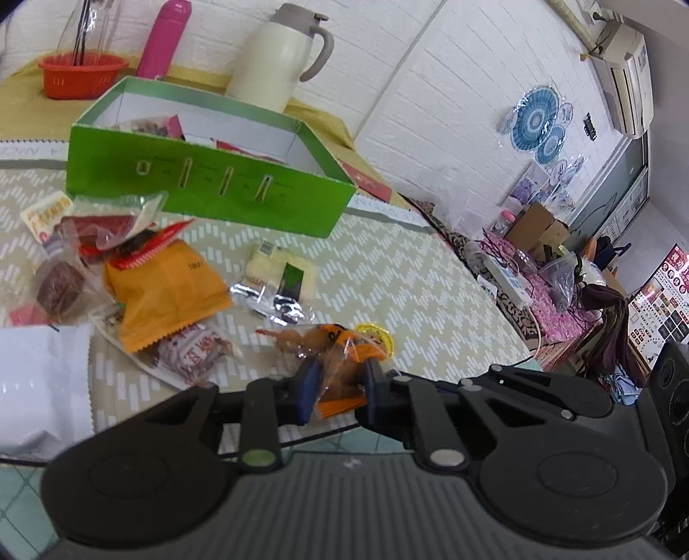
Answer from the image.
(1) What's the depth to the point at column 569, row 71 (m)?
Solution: approx. 0.861 metres
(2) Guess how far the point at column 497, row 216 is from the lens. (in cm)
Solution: approx. 138.5 centimetres
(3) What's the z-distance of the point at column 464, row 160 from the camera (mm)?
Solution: approx. 1029 millimetres
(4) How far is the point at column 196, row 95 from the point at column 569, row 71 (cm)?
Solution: approx. 135.7 centimetres
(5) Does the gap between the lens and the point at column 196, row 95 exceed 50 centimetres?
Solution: no
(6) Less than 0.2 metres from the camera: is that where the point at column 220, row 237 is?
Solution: no
